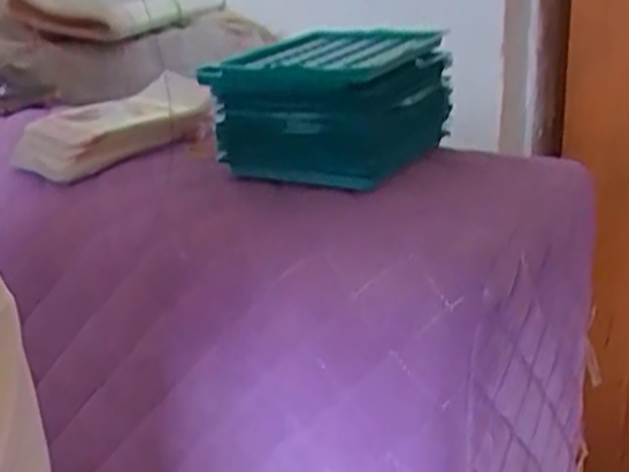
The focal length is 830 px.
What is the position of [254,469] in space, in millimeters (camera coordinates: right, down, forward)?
(-28, 110, 391)

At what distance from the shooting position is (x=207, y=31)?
3.722 feet

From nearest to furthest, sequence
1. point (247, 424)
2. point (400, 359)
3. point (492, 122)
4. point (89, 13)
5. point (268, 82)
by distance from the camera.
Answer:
1. point (400, 359)
2. point (247, 424)
3. point (268, 82)
4. point (89, 13)
5. point (492, 122)

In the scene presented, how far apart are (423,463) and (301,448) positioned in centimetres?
5.7

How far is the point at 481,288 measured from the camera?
1.143 feet

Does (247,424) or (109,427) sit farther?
(109,427)

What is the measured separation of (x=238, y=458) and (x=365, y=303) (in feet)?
0.337

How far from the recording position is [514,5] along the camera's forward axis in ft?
4.143

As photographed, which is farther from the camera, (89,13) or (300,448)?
(89,13)

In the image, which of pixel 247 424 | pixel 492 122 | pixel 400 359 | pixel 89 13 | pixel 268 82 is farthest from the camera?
pixel 492 122

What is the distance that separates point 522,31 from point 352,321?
96.5 cm

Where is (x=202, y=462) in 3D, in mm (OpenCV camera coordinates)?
(-54, 110, 405)

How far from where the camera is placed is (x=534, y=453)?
43.0cm

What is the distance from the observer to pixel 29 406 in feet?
0.959

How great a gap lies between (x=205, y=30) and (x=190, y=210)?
0.739 meters

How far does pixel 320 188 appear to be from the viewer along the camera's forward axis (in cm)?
42.3

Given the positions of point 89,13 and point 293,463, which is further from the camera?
point 89,13

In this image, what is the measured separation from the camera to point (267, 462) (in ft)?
1.269

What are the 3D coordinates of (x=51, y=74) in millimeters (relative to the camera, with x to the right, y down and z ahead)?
(-315, -193, 989)

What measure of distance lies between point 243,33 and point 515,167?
752 millimetres

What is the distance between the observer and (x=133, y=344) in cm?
42.1

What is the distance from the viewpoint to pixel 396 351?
349 millimetres

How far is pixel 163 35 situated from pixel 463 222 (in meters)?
0.833
